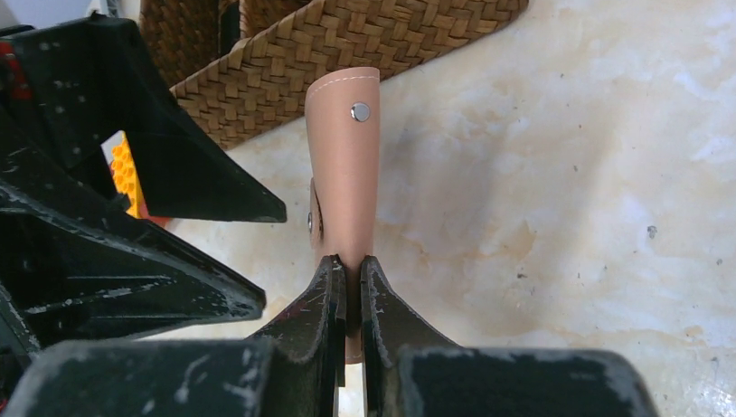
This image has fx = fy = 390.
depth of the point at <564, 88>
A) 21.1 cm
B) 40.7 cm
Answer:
A
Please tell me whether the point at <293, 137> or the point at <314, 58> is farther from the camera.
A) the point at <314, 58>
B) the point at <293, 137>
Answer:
B
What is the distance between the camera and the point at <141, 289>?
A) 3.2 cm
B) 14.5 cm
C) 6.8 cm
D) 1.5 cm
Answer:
B
